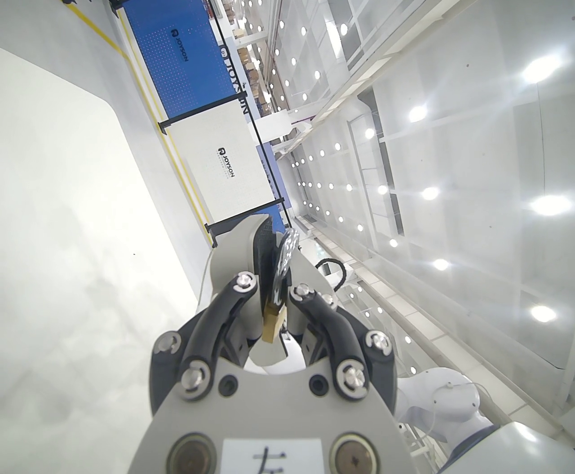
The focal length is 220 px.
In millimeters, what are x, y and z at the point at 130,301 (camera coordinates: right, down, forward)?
(-238, 104, 334)

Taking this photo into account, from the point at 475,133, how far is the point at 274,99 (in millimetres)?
7328

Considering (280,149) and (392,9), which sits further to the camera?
(280,149)

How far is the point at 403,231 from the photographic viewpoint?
7170 millimetres

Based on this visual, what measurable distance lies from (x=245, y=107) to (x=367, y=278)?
7746mm

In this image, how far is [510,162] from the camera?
4171mm

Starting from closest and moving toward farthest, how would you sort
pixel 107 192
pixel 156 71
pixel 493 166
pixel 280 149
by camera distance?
pixel 107 192, pixel 156 71, pixel 493 166, pixel 280 149

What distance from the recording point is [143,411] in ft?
0.943

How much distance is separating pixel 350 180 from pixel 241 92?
6.483 meters

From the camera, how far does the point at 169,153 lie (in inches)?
99.63

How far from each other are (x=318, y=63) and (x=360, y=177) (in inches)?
164.88

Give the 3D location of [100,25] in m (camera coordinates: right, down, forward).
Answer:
(-1.643, -1.941, 1.726)

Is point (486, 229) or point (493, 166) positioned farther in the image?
point (486, 229)

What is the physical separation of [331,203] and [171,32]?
27.085 ft

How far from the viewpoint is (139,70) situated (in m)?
2.245

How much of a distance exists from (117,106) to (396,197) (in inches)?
293.71

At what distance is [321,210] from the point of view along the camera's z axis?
1024.4 centimetres

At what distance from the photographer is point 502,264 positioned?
4918 millimetres

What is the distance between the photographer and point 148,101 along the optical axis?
236.4cm

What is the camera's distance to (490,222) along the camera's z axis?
4891 millimetres

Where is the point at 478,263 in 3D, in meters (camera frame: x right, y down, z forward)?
(5.278, 0.696, 5.426)

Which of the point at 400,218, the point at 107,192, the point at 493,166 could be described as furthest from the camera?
the point at 400,218

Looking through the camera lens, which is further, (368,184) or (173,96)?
(368,184)
